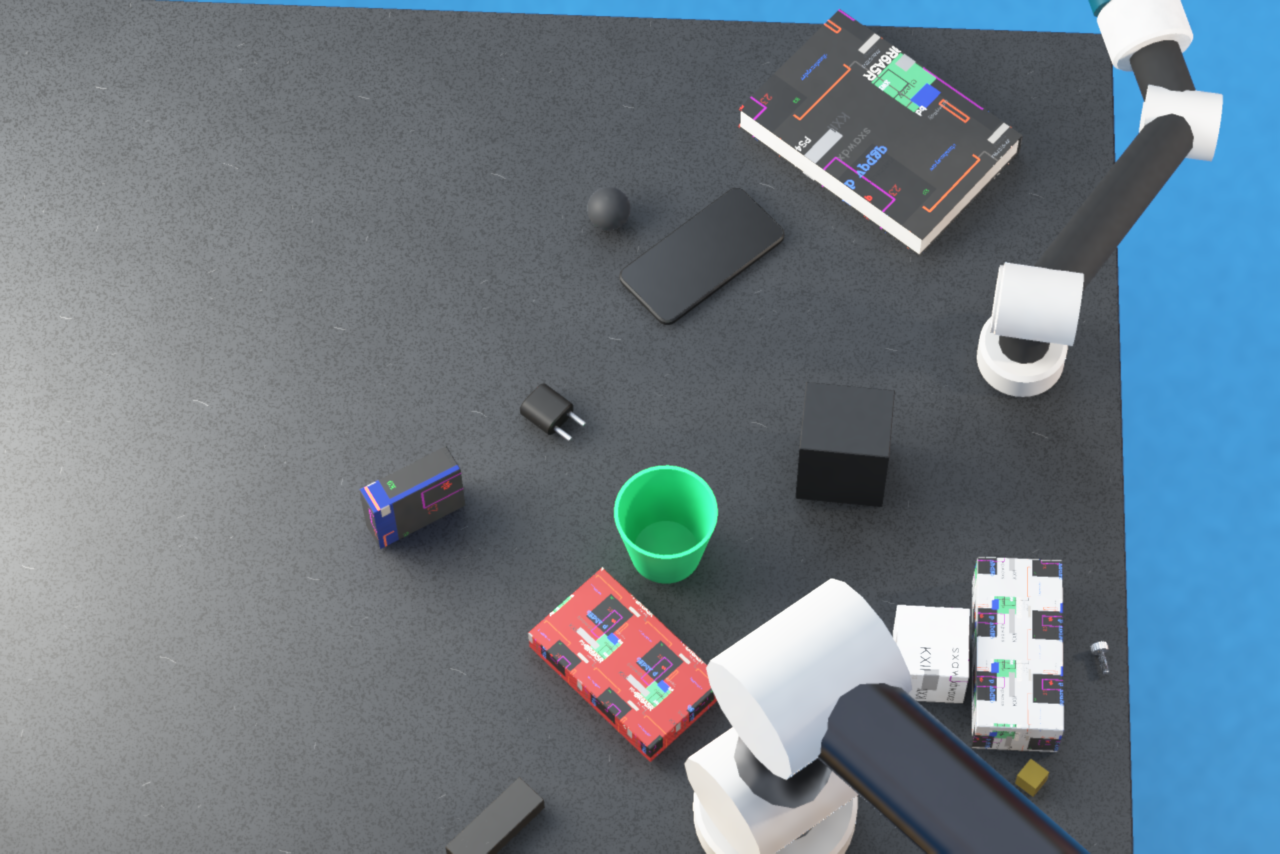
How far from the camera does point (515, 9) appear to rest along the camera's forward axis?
3.81 metres

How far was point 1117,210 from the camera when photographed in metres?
2.61

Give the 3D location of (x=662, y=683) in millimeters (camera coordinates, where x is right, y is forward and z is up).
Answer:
(19, 2631, -216)

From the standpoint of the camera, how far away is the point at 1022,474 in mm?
2752

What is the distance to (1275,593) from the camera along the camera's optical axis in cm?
343.9

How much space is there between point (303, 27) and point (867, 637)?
3.331ft

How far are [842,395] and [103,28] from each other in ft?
2.71

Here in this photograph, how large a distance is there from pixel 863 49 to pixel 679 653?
2.092 ft

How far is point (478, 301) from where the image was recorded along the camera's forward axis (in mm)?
2837

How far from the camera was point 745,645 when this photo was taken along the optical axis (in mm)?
2276

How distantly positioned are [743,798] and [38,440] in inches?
29.30

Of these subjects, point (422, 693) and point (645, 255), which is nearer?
point (422, 693)

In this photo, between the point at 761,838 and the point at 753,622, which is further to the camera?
the point at 753,622

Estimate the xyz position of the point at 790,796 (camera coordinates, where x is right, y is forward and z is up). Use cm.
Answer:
(11.8, 244.8, -28.9)

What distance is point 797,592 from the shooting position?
2.70 m

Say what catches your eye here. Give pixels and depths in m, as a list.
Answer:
- box (412, 497): 2.674 m
- phone (701, 256): 2.848 m

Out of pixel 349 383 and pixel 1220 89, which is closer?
pixel 349 383

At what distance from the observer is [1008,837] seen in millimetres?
2218
